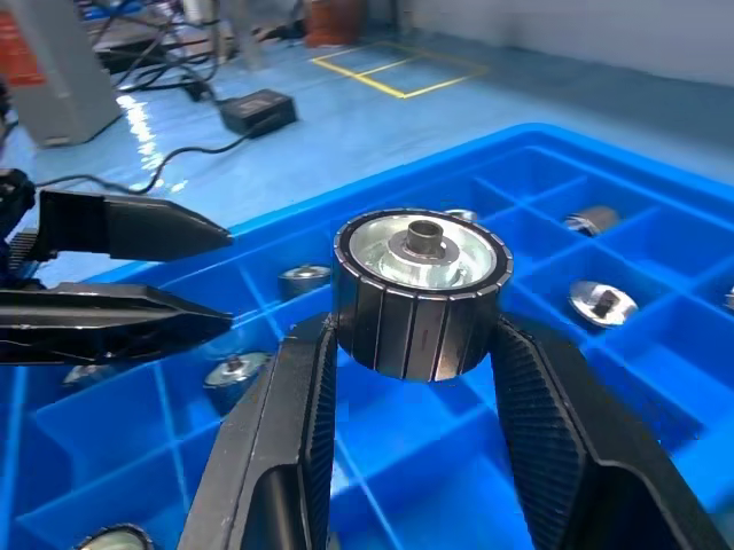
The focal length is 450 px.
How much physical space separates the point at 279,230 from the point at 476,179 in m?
0.14

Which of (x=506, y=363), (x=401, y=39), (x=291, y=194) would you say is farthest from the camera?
(x=401, y=39)

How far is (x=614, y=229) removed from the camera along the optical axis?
24.6cm

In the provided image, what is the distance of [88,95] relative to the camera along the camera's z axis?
1.914ft

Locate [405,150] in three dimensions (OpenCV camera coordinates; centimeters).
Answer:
(4.5, -12.0, 44.2)

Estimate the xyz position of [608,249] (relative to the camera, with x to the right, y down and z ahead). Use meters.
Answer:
(0.129, -0.013, 0.233)

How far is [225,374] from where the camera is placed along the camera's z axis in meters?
0.21

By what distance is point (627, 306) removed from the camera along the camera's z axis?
0.22 metres

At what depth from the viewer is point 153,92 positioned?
0.72 metres

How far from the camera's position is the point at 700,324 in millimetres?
200

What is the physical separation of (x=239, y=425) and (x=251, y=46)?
2.573 ft

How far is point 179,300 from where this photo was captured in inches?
5.58

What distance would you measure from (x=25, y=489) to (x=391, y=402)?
0.483 ft

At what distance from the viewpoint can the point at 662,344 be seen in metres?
0.22

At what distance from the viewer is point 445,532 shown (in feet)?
0.55

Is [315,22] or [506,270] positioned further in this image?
[315,22]

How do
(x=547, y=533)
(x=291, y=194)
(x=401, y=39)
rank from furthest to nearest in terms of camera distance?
(x=401, y=39)
(x=291, y=194)
(x=547, y=533)

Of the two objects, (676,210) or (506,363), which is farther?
(676,210)

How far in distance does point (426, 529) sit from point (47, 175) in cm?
54.8

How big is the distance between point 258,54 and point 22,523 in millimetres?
736

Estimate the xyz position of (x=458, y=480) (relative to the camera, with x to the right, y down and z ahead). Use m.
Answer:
(0.039, 0.083, 0.180)

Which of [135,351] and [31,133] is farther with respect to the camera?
[31,133]

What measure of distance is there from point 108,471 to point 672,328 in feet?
0.88
